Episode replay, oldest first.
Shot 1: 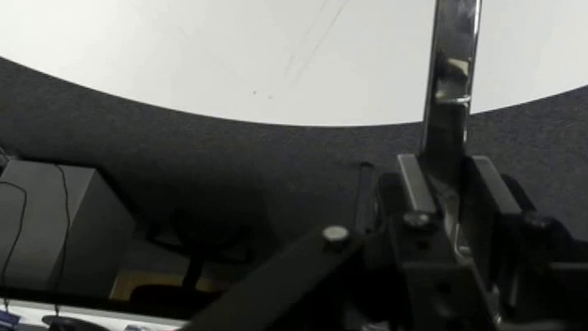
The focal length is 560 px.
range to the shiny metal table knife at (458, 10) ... 0.5 feet
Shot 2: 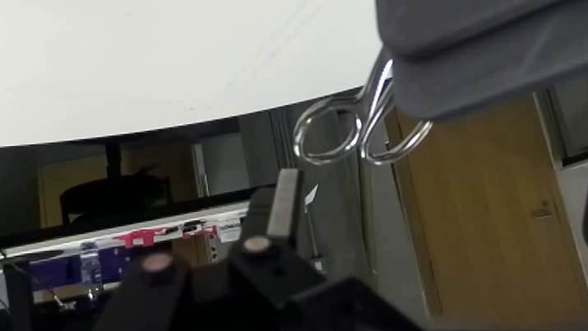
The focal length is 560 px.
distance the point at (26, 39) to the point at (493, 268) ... 11.9 feet
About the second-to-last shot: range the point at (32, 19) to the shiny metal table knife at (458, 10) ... 2.0 feet
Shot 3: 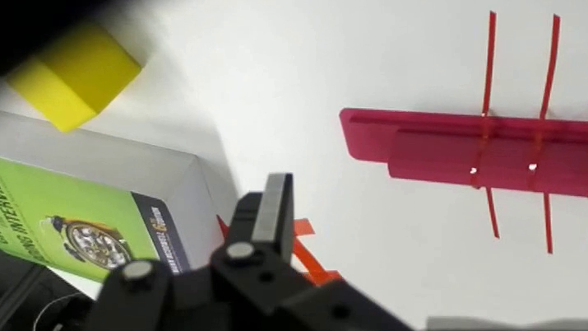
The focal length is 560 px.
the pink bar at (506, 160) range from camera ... 1.0 feet
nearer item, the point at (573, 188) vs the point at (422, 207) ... the point at (573, 188)
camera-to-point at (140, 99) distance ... 1.3 feet
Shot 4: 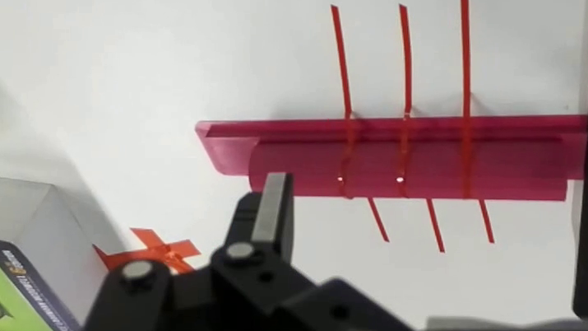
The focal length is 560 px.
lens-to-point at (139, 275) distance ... 0.4 feet
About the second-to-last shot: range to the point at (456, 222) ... 1.2 feet
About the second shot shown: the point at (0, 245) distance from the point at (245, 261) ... 7.2 feet
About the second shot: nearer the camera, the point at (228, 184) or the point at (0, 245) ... the point at (0, 245)
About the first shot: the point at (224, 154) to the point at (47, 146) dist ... 2.7 feet
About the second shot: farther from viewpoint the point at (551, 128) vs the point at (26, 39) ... the point at (551, 128)
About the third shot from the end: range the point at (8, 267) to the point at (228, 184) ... 5.8 feet
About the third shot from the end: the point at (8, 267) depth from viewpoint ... 7.1 feet
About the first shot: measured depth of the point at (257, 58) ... 2.1 feet
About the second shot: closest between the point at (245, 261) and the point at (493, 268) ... the point at (245, 261)
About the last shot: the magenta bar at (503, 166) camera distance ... 0.8 feet
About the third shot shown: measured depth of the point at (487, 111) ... 1.0 feet
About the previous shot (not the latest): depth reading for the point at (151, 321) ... 0.3 feet
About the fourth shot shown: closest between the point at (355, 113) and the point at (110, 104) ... the point at (355, 113)
